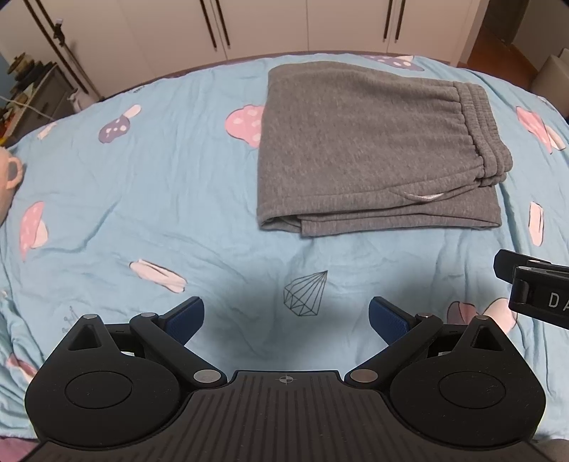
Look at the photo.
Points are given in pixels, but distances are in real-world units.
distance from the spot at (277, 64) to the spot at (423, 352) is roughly 0.595 m
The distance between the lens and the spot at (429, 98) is 0.340 m.
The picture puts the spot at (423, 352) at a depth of 0.076 m.
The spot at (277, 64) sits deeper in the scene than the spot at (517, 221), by 0.162 m.
